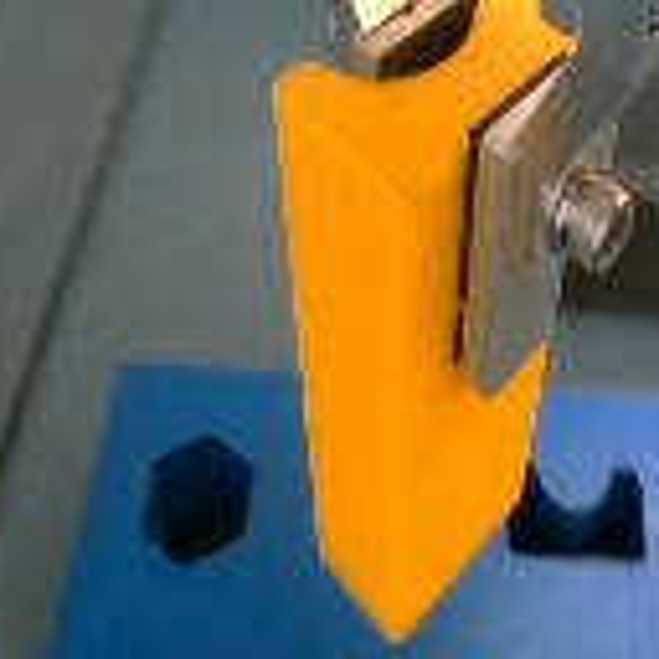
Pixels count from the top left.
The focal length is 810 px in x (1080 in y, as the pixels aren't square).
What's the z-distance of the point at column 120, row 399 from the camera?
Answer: 32.7 cm
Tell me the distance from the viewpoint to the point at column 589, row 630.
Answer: 26.4 cm
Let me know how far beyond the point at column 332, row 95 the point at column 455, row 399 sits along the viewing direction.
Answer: 2.4 cm
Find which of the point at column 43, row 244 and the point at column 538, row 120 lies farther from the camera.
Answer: the point at column 43, row 244
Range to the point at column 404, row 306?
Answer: 12.9 cm
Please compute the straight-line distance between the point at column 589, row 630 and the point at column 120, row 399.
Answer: 19.1 cm
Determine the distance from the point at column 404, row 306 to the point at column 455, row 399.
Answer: 3.0 cm
